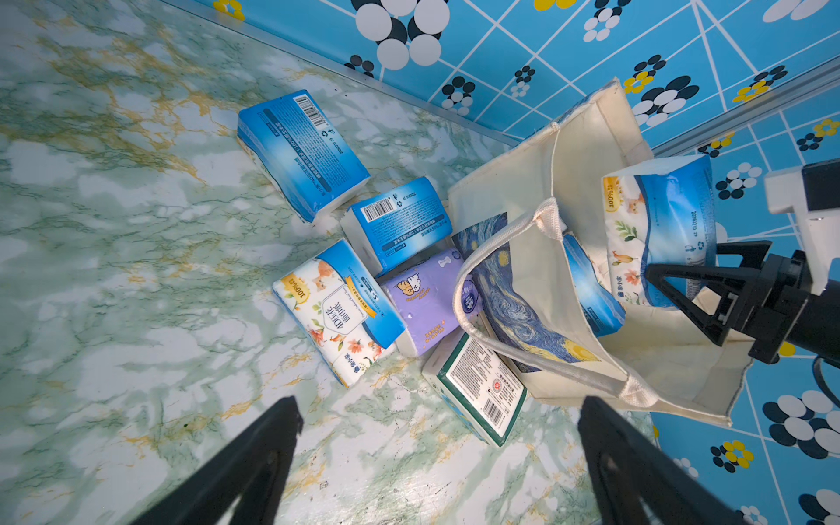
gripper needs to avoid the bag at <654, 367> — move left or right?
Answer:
left
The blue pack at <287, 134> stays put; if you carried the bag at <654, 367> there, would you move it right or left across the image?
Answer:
left
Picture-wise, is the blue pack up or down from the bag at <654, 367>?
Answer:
up
